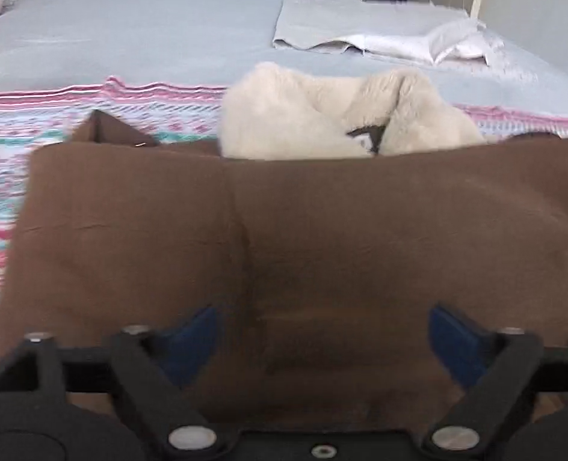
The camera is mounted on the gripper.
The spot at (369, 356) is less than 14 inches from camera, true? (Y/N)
Y
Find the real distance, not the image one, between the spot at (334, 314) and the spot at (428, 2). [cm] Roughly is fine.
Around 251 centimetres, point to point.
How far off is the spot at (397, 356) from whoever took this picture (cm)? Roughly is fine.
It's 21 centimetres away.
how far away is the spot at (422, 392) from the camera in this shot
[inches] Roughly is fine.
It's 8 inches away.
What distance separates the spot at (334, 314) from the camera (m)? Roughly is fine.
That's 0.23 metres.
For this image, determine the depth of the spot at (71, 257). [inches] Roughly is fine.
About 8 inches from the camera.
